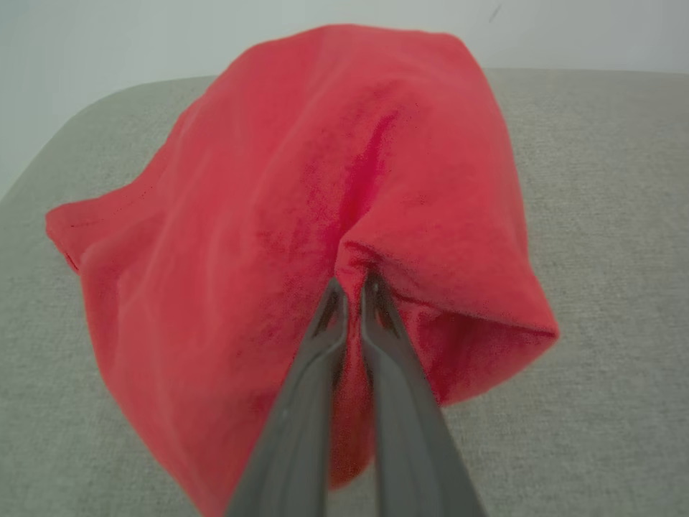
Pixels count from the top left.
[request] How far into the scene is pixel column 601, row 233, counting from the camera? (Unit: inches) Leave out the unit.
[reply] 6.8
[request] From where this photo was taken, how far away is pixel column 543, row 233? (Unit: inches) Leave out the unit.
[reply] 6.8
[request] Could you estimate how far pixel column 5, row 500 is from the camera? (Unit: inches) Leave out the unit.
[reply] 4.8
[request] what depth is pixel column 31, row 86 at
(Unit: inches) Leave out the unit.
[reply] 16.1
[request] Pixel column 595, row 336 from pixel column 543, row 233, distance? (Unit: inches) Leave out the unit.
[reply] 2.1
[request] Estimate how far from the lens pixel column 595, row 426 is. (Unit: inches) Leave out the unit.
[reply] 5.0
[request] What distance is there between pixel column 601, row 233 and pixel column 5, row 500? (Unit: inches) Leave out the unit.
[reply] 11.0
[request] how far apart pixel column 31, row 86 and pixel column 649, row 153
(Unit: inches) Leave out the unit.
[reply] 24.5
